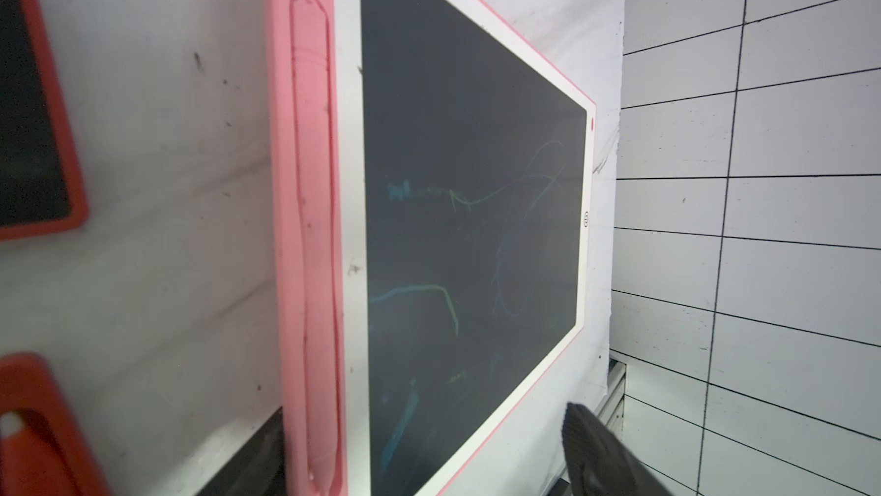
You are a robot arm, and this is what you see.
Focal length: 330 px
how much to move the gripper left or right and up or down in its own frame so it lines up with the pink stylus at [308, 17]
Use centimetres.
It's 2.5 centimetres to the left and 9.4 centimetres up.
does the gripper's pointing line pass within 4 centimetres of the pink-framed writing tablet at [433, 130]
no
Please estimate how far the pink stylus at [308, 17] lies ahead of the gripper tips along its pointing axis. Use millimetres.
It's 20 millimetres.
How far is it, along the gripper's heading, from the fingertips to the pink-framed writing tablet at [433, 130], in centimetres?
4.9 centimetres more.
